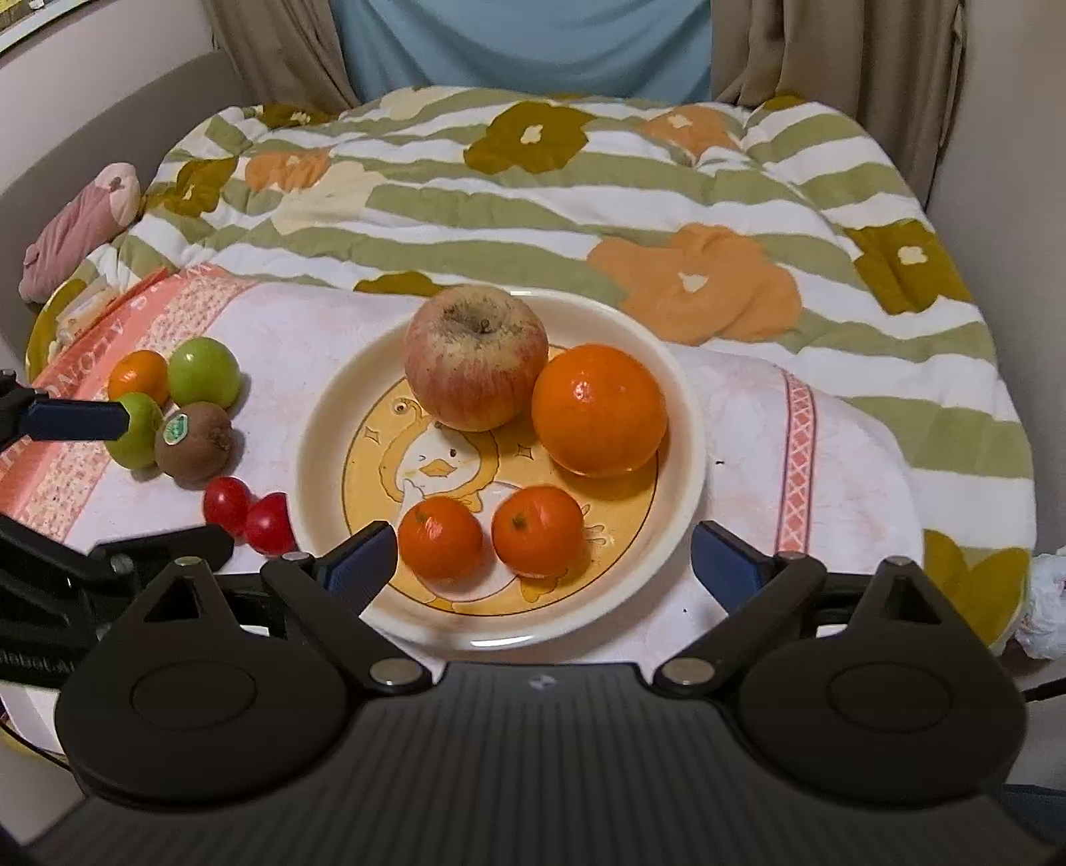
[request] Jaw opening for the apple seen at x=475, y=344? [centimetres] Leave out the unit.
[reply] 6.4
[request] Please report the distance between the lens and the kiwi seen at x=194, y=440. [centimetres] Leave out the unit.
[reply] 24.2
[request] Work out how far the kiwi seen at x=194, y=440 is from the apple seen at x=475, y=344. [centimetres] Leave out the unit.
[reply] 18.4
